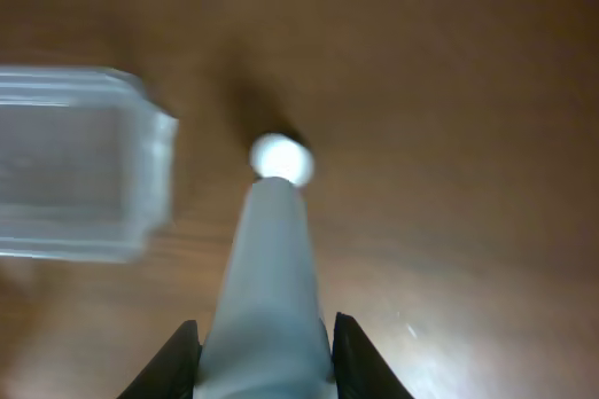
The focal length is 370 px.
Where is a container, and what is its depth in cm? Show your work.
Position in the image: (29, 148)
Edges: (26, 256), (31, 68)
Apparent size = √((31 − 26)² + (256 − 68)²) = 188 px
Actual size ≈ 18.6 cm
Distance from the camera = focal length × actual size / apparent size = 370 × 18.6 / 188 = 36.6 cm
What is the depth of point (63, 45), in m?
0.346
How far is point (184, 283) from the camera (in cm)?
36.6
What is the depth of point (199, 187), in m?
0.352
